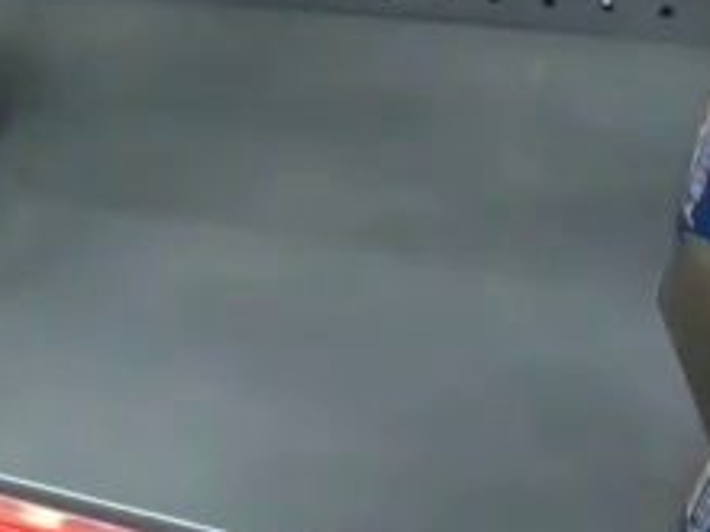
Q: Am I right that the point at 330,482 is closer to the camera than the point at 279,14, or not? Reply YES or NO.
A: YES
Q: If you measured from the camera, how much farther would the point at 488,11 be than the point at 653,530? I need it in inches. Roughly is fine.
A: roughly 7 inches
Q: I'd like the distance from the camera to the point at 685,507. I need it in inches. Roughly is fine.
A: roughly 13 inches
